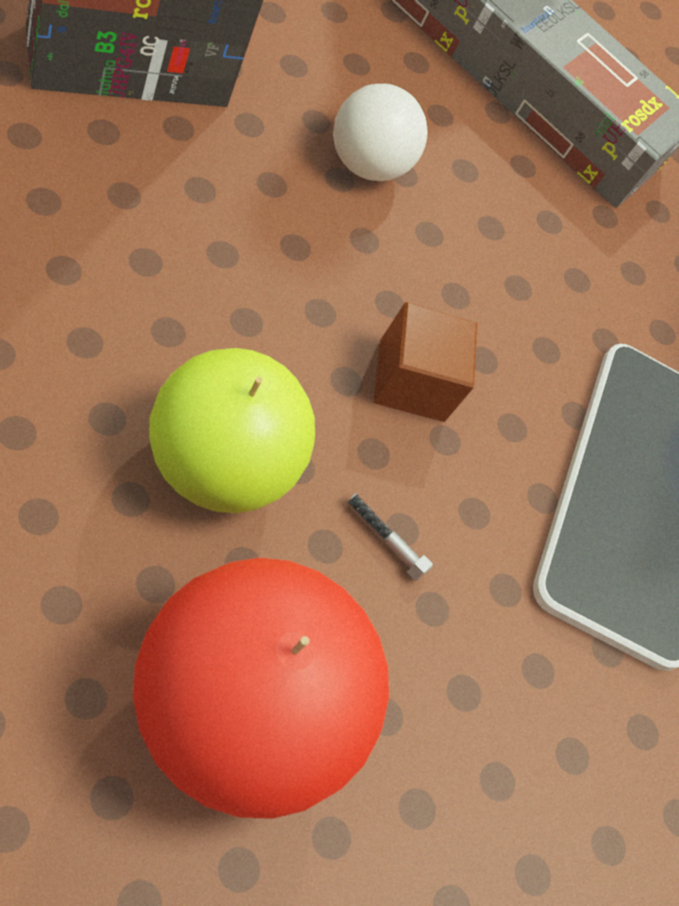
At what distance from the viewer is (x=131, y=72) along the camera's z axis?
1.655 feet

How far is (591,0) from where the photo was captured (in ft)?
2.17

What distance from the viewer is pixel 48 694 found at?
0.39 m

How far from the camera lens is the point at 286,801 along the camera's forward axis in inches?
13.75

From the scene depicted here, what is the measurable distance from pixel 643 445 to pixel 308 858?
9.27 inches

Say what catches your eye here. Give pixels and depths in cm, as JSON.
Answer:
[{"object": "bolt", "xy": [392, 539], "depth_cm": 45.3}, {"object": "ball", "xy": [380, 132], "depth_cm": 50.9}]

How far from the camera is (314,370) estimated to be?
48.6cm

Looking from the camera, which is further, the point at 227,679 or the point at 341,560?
the point at 341,560

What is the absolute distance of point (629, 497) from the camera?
0.50m

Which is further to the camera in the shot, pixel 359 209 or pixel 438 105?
pixel 438 105

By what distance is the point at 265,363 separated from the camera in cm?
41.7

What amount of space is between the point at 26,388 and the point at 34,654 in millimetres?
104

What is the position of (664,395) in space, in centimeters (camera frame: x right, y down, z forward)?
(14.9, -2.6, 53.1)

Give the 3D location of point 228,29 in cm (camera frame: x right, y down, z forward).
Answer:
(-4.7, -18.0, 49.2)

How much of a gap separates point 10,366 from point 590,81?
31.5 centimetres

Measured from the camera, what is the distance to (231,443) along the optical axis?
0.40m

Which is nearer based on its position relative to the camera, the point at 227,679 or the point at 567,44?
the point at 227,679

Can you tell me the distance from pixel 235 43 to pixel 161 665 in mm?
284
